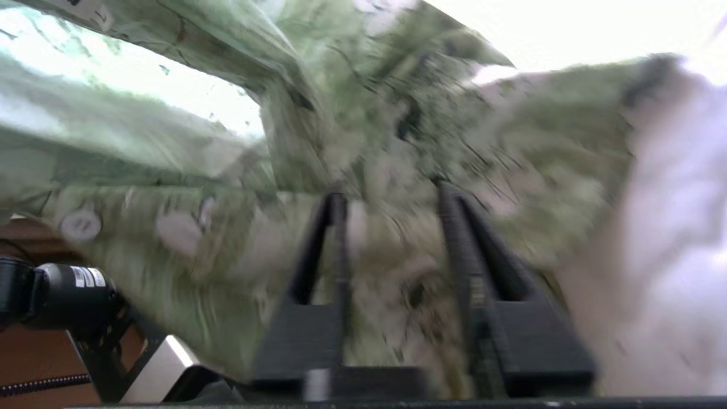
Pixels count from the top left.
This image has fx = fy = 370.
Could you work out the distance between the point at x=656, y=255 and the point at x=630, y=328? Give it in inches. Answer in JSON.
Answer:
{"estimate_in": 1.9}
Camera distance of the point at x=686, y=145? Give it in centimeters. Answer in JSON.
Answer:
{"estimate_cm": 22.1}
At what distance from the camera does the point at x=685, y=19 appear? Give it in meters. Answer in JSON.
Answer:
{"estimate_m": 0.232}
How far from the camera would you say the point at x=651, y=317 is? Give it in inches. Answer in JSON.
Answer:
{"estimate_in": 8.7}
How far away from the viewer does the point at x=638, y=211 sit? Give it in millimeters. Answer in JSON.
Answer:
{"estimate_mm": 229}
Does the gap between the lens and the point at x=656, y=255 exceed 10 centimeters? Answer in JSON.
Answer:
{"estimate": true}
